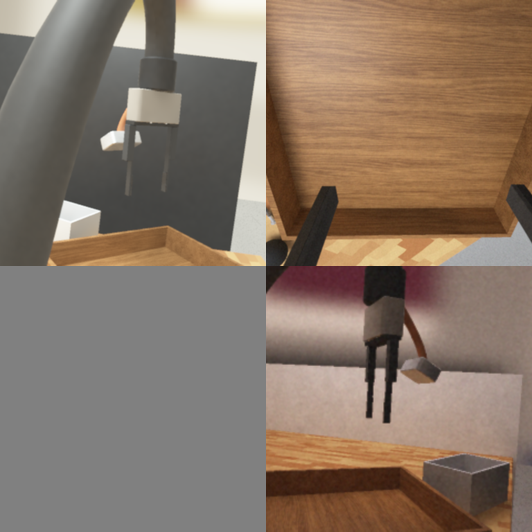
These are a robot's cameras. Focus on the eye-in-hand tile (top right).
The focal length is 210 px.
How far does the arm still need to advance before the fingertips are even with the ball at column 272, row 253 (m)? 0.126
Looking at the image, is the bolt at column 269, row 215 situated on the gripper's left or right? left
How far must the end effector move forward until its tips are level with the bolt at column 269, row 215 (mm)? 150
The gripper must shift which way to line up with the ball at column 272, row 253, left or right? left
